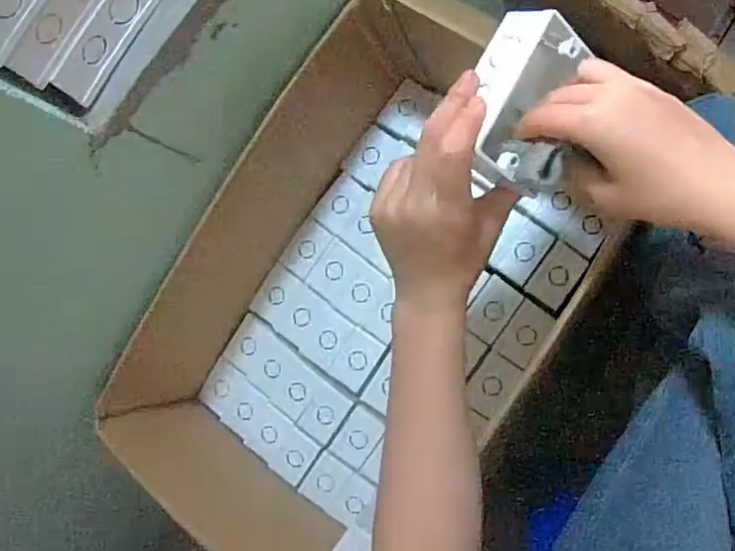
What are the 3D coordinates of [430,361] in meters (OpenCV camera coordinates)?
(0.042, 0.057, 0.404)

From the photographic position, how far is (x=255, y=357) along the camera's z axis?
690 mm

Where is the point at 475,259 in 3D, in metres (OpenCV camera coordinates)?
(0.070, -0.010, 0.394)

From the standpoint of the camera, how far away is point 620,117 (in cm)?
29.4

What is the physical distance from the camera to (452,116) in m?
0.345

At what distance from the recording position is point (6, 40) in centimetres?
30.2

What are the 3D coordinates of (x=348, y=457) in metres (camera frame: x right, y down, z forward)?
(-0.024, 0.198, 0.651)

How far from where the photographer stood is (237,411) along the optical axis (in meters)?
0.688

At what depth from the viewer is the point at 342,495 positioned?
650mm

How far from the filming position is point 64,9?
1.066 ft

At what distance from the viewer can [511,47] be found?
34.9 centimetres

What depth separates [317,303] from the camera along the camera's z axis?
26.62 inches
